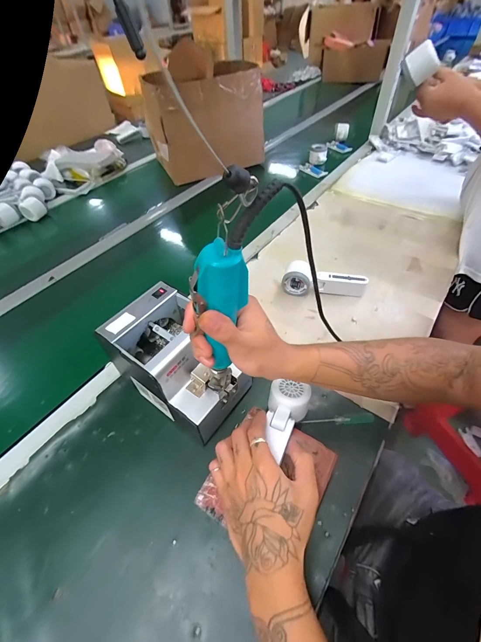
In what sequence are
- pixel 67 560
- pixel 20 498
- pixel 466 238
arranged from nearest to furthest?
pixel 67 560 < pixel 20 498 < pixel 466 238

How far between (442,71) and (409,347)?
60.2cm

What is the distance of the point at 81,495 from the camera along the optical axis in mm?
398

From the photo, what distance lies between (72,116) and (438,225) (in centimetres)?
183.0

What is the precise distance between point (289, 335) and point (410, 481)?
0.342 metres

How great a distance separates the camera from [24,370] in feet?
2.827

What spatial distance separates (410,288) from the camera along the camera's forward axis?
0.626 m

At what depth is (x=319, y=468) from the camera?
1.211 ft

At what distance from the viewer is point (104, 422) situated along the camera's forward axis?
0.453 meters

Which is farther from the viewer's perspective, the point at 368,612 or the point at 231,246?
the point at 368,612

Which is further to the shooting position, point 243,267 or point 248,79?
point 248,79

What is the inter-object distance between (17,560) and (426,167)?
4.555ft

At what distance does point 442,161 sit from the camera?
39.93 inches

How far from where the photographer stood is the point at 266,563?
0.275 metres

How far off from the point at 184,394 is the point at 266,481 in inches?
6.11

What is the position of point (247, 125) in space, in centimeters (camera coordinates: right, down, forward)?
(2.4, -64.3, 95.4)

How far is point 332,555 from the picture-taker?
0.339m

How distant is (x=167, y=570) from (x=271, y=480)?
178 millimetres

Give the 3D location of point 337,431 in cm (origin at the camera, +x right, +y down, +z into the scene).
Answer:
(14.6, 16.8, 43.9)

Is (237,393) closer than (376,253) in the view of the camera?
Yes

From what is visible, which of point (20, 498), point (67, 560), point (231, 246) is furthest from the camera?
point (20, 498)

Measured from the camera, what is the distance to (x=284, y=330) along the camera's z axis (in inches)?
21.87

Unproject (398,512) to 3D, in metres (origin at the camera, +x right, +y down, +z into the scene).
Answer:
(0.263, 0.319, 0.484)
